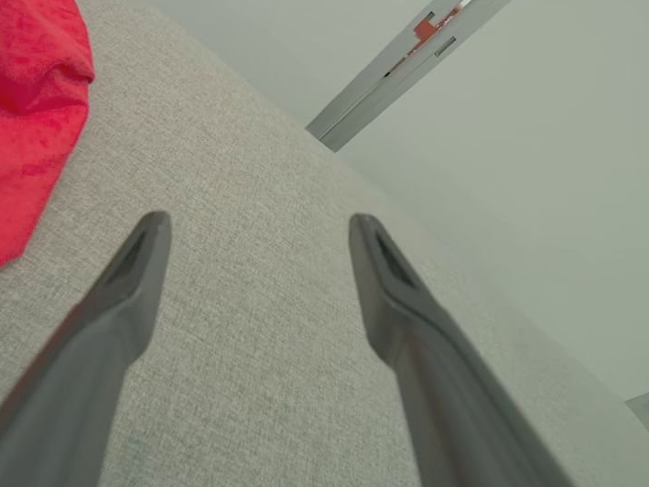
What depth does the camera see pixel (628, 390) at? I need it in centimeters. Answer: From the lens, pixel (628, 390) is about 113.2 cm away.
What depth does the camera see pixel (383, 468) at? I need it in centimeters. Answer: From the lens, pixel (383, 468) is about 24.8 cm away.
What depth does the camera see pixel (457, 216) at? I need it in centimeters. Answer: From the lens, pixel (457, 216) is about 85.7 cm away.
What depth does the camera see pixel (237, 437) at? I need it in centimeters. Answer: From the lens, pixel (237, 437) is about 19.4 cm away.
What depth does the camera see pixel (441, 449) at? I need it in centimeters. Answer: From the lens, pixel (441, 449) is about 6.8 cm away.
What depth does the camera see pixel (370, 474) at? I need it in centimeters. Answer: From the lens, pixel (370, 474) is about 23.9 cm away.
